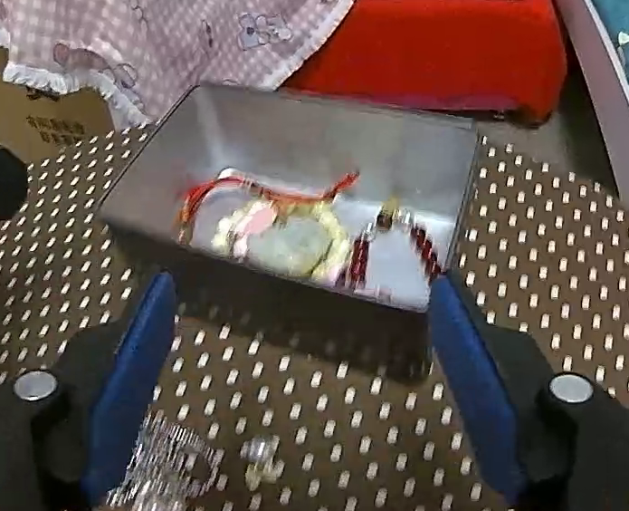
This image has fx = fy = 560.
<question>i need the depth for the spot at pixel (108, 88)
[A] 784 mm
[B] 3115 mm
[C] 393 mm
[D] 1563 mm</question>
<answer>A</answer>
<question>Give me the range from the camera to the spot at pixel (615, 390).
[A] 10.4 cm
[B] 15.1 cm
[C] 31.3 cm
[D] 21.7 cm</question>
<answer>D</answer>
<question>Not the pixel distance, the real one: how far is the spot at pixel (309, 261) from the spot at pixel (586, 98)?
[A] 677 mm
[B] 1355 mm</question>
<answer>B</answer>
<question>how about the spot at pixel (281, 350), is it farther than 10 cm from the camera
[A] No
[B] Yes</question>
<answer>B</answer>
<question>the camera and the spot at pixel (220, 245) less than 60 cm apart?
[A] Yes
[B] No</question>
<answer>A</answer>
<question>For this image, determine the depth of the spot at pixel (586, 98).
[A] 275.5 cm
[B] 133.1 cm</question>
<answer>B</answer>
